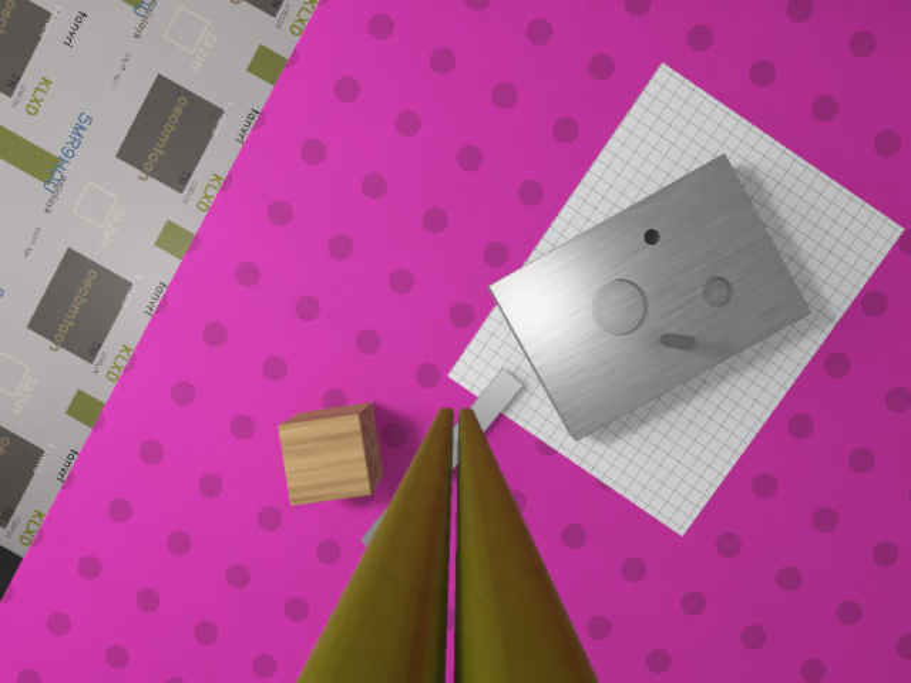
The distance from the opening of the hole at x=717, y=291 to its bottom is 9 millimetres.
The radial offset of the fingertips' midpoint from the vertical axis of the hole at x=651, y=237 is 142 millimetres.
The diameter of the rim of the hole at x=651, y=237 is 10 millimetres.
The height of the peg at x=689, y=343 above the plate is 41 millimetres.
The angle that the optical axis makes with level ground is 87°.
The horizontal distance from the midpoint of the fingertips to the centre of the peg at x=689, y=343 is 131 millimetres.
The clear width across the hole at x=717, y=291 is 20 millimetres.
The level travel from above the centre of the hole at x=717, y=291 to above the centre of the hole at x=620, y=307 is 63 millimetres.
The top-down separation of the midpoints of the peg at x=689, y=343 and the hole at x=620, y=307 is 37 millimetres.
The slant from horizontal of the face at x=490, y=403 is 0°.
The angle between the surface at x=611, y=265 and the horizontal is 0°.
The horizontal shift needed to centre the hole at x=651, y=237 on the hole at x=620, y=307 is 49 millimetres.
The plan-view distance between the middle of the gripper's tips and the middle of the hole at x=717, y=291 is 168 millimetres.
